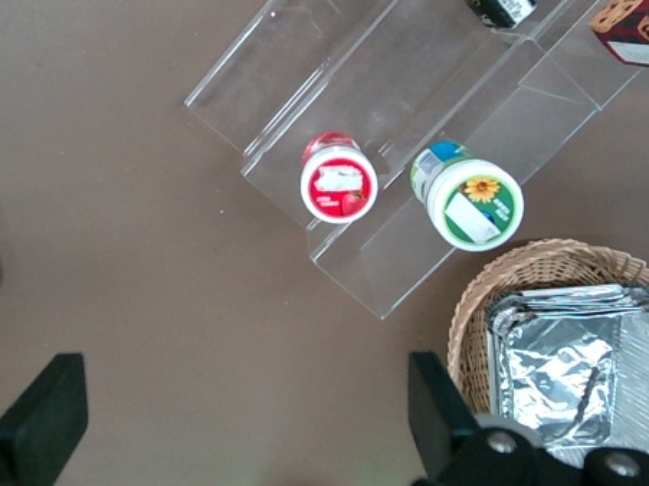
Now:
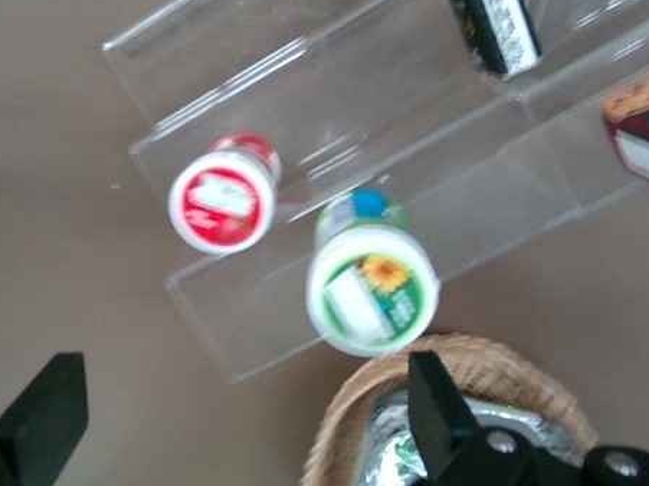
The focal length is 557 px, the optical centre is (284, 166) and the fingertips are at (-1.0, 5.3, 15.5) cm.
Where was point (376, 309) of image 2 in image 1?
[483, 216]
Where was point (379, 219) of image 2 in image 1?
[459, 157]
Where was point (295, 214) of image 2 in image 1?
[388, 181]
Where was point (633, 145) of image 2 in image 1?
[623, 46]
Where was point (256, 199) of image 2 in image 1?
[364, 173]
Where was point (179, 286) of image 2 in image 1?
[322, 258]
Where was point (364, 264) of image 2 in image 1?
[465, 189]
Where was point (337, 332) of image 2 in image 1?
[463, 241]
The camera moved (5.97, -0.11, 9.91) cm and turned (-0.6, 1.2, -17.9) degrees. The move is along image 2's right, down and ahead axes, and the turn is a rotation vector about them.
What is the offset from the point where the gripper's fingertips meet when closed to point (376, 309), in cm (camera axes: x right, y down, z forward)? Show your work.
In image 1: (483, 216)
Lens distortion: small
Corrected for the turn = (483, 216) rotated by (0.6, -1.2, 17.9) degrees = (446, 266)
Disparity in x = 446 - 376 = 70 px
Pixels from centre = 446 - 284 = 162 px
Depth = (focal length * move right - pixels from centre * move ahead) / disparity = (557 * 5.97 - 162 * 9.91) / 70 = (3325.29 - 1605.42) / 70 = 1719.87 / 70 = 24.6 cm
Right of the camera = (x - centre x) * depth / focal length = (376 - 284) * 24.6 / 557 = 4.1 cm
Down from the camera = (y - centre y) * depth / focal length = (309 - 166) * 24.6 / 557 = 6.3 cm
From the fingertips = (right, down, depth) - fingertips = (4.1, 6.3, 24.6) - (-1.0, 5.3, 15.5) = (5.1, 1.0, 9.1) cm
Between the fingers? no
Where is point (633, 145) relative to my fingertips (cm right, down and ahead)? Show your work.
In image 1: (623, 46)
Lens distortion: small
Corrected for the turn = (623, 46) rotated by (0.6, -1.2, 17.9) degrees = (629, 149)
Disparity in x = 629 - 633 = -4 px, too small to triangulate
Estimated depth ~ 26.8 cm
Right of the camera ~ 17.0 cm
Down from the camera ~ -1.0 cm
From the fingertips = (right, down, depth) - fingertips = (17.0, -1.0, 26.8) - (-1.0, 5.3, 15.5) = (18.0, -6.3, 11.3) cm
Between the fingers? no
